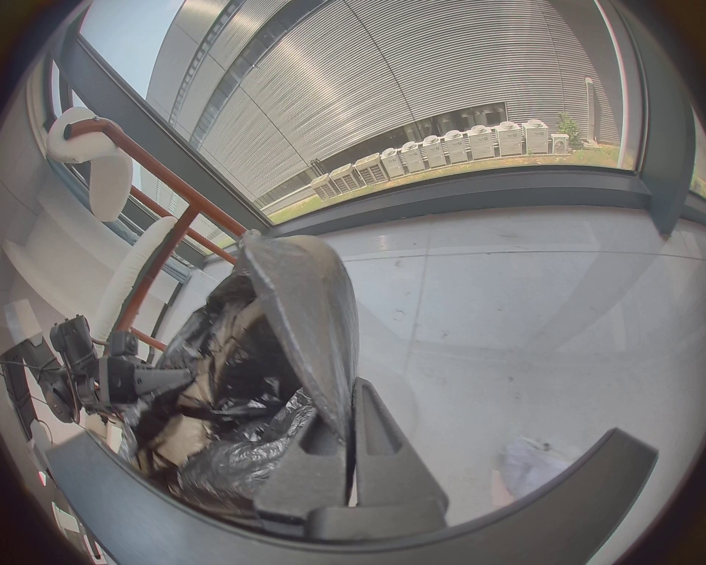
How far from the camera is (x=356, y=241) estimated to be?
1.931 ft

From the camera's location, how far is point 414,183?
1.624 feet

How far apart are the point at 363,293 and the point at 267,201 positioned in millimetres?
635

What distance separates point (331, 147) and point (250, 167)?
14.37 inches

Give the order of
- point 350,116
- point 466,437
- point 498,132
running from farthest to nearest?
point 350,116 > point 498,132 > point 466,437

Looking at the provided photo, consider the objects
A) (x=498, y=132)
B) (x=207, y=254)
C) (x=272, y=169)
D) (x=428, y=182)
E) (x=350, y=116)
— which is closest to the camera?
(x=498, y=132)

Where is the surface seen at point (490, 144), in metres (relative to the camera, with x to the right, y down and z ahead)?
(0.323, -0.323, 0.321)

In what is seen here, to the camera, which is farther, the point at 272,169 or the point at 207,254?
the point at 207,254

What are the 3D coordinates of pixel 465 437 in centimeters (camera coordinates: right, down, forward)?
(17.6, 24.1, 21.7)

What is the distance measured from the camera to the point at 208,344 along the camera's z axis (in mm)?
182

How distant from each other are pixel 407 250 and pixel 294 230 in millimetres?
494

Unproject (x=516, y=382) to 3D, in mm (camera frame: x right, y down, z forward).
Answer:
(258, 155, 218)

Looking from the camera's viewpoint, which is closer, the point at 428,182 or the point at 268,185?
the point at 428,182

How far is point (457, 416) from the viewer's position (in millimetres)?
242

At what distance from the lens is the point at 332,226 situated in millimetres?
655

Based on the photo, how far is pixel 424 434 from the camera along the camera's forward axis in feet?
0.825

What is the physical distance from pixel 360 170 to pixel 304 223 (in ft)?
1.030

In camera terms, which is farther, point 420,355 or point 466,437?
point 420,355

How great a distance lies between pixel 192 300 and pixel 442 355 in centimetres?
193.1

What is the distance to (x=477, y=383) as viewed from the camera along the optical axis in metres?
0.252

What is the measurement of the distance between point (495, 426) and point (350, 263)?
0.499 m

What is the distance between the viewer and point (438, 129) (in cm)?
34.5

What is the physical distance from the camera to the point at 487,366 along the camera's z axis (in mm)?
257
